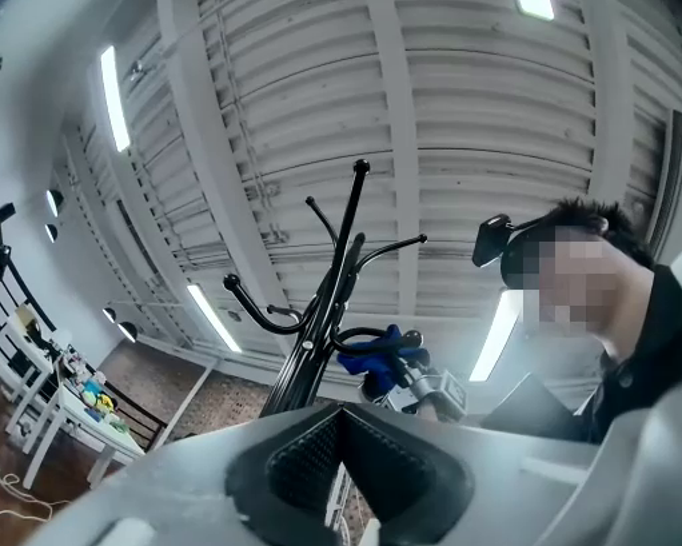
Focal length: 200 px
So is the surface at (459, 179) further from the camera than 0.74 m, would you say? Format: JSON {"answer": true}
i need the depth for the surface at (180, 359)
In metres, please. Format: JSON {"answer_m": 3.68}
Estimate depth: the surface at (410, 166). In metres, please. Format: JSON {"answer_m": 1.28}
What's the distance to the surface at (307, 387) from the camera position? In metres, please. Format: JSON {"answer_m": 0.21}
depth of the surface at (174, 315)
In metres, please. Format: JSON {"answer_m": 3.56}
Can you see whether the surface at (290, 218) or the surface at (216, 270) is farther from the camera? Format: JSON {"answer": "surface at (216, 270)"}
I'd like to know the distance between the surface at (459, 179) and the surface at (307, 387). In metres, please. Format: JSON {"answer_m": 1.80}
